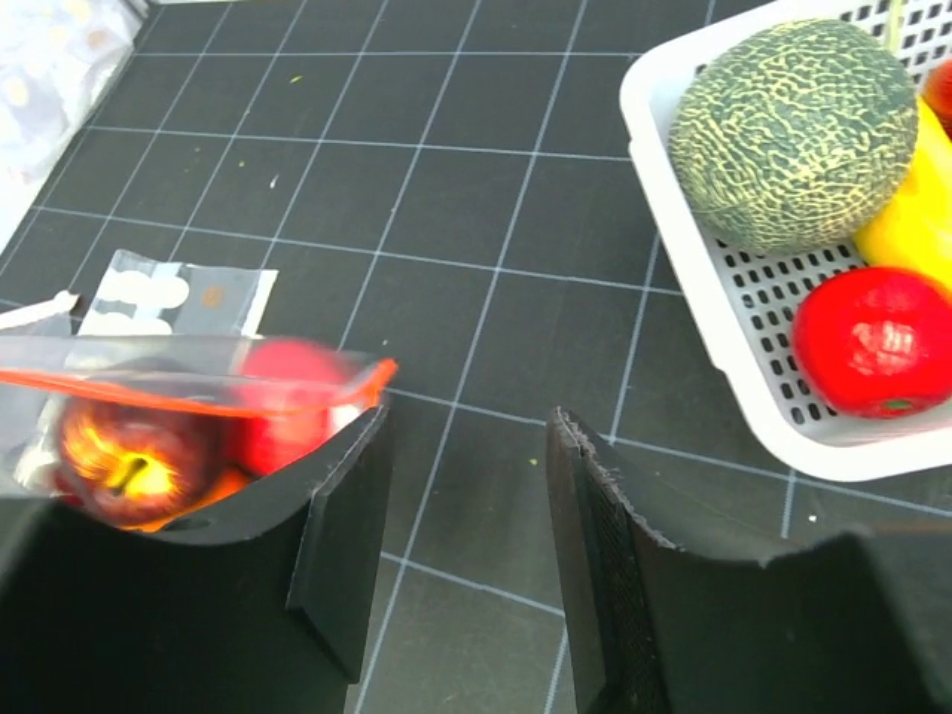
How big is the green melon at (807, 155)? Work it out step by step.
Actual size ≈ 11.2 cm
Edges: (748, 38), (848, 237)
Size in pixels = sqrt((848 - 748)^2 + (237 - 38)^2) = 223 px
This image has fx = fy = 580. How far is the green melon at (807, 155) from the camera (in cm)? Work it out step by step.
Depth = focal length * actual size / size in pixels = 580 * 11.2 / 223 = 29.1 cm
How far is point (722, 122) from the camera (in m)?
0.283
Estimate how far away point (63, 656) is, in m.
0.038
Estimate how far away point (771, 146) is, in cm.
27.0
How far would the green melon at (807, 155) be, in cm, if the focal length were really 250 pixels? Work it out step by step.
Depth = focal length * actual size / size in pixels = 250 * 11.2 / 223 = 12.6 cm
